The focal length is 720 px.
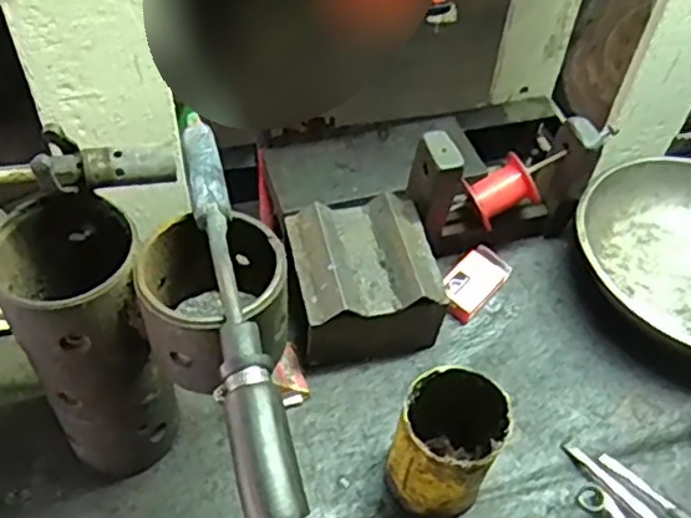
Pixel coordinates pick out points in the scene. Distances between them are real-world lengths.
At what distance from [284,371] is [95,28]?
345mm

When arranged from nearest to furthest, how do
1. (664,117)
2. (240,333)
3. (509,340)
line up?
(240,333) → (509,340) → (664,117)

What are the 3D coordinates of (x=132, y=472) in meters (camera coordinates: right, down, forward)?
(-0.170, 0.170, 0.568)

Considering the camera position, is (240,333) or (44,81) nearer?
(240,333)

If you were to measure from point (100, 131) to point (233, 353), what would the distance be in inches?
16.72

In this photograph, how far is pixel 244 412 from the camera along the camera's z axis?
349 mm

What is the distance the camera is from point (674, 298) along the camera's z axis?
2.347 ft

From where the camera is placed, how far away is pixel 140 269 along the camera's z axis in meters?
0.413

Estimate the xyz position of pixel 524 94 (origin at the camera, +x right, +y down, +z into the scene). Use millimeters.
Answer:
(303, -280, 1239)

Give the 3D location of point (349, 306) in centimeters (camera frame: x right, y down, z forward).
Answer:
(0.3, 3.9, 58.2)

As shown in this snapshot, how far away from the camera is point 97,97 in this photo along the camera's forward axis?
68.1 centimetres

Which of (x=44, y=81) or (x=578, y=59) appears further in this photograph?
(x=578, y=59)

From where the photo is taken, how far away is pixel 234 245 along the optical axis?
48.1 centimetres

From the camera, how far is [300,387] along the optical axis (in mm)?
607

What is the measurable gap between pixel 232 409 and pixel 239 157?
0.865 metres

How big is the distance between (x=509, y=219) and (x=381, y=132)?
16.83 inches

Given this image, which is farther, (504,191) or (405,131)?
(405,131)

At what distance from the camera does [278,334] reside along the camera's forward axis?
447 millimetres

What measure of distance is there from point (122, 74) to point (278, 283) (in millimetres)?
361

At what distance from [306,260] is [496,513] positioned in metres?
0.253

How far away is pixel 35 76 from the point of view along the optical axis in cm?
64.6

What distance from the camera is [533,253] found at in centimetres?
73.7

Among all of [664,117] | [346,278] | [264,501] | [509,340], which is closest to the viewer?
[264,501]
